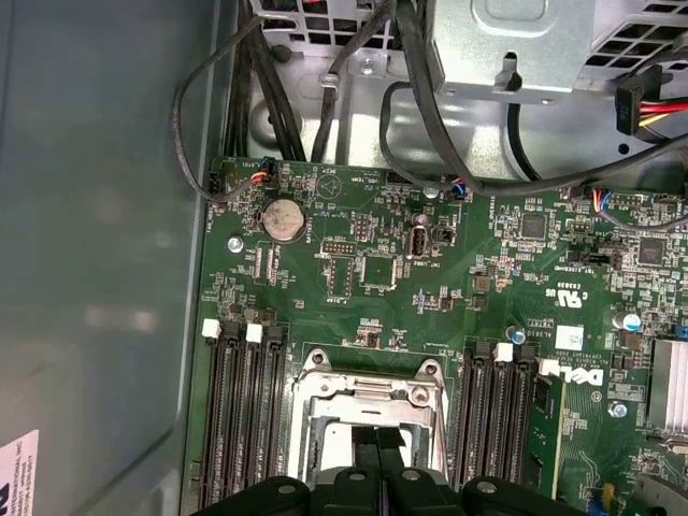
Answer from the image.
Does the spot at pixel (592, 452) sit beyond the 3.9 in mark from the camera? -> yes
Of the spot at pixel (138, 257) and the spot at pixel (81, 157), which one is farther from the camera? -> the spot at pixel (138, 257)
Is the spot at pixel (90, 215) out past 2 in from the camera? -> yes
Tell me the distance from the viewpoint to the spot at pixel (38, 499). [inches] -> 4.5 in
How far is the spot at pixel (81, 185) from the spot at pixel (138, 257)? [inches] -> 1.6 in
What's the length of the vector from the spot at pixel (32, 402) to the spot at pixel (38, 499)? [inches] -> 1.1 in
